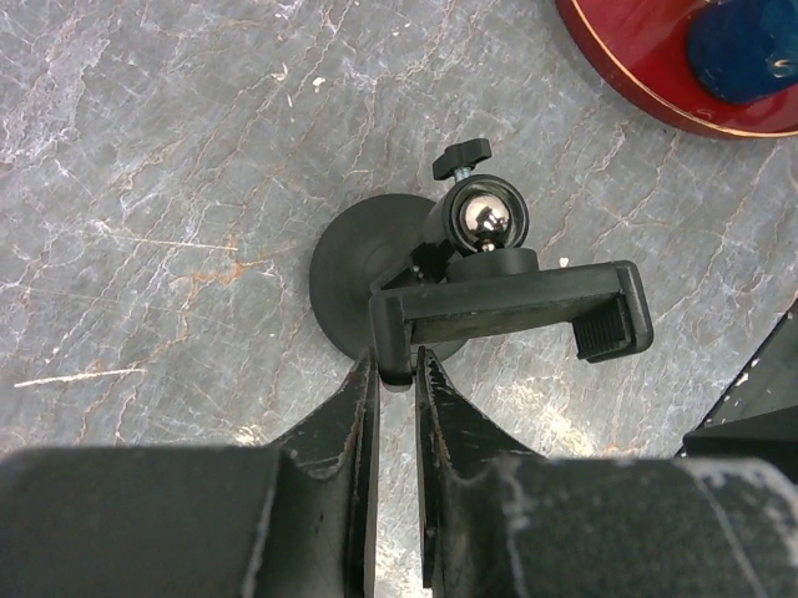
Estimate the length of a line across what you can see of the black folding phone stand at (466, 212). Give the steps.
True size ≈ 6.0 cm
Opposite edges: (457, 145), (484, 335)
Apparent size = √((484 - 457)² + (335 - 145)²) = 192 px
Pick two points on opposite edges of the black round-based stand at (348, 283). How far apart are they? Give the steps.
True size ≈ 9.5 cm
Opposite edges: (326, 334), (389, 194)
Apparent size = √((389 - 326)² + (334 - 194)²) = 154 px
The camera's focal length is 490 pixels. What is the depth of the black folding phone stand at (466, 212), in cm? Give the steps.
Distance = focal length × true size / apparent size = 490 × 6.0 / 192 = 15.3 cm
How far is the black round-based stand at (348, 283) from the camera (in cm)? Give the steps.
Distance = focal length × true size / apparent size = 490 × 9.5 / 154 = 30.2 cm
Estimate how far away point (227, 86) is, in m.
0.309
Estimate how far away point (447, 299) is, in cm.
12.5
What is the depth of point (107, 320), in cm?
28.5
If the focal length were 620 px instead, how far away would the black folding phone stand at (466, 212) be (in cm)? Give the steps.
Distance = focal length × true size / apparent size = 620 × 6.0 / 192 = 19.4 cm
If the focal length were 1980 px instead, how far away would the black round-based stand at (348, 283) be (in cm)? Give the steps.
Distance = focal length × true size / apparent size = 1980 × 9.5 / 154 = 122.1 cm
